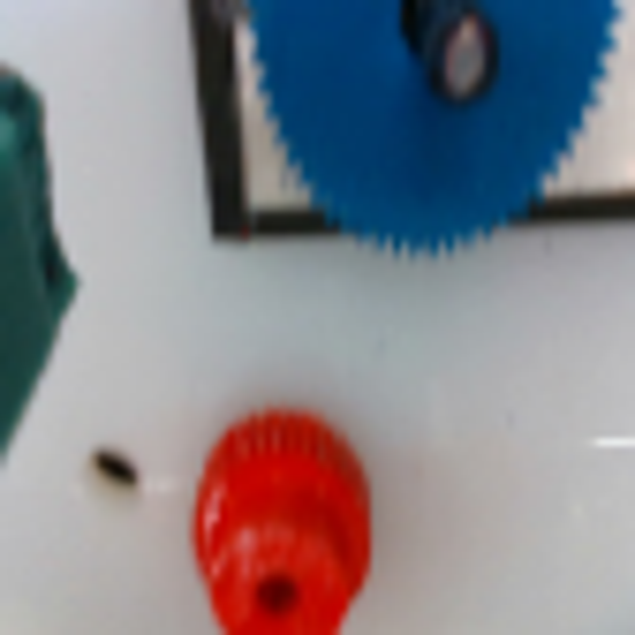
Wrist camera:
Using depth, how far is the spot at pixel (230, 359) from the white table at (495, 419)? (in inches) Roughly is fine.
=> 7 inches
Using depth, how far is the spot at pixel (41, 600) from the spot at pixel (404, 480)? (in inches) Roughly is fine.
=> 12 inches
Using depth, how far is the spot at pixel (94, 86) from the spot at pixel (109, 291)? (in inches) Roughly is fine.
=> 5 inches
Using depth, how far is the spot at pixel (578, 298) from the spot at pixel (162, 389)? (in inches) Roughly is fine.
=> 10 inches
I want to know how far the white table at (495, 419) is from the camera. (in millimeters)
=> 340 millimeters
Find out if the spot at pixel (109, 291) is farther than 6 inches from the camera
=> yes
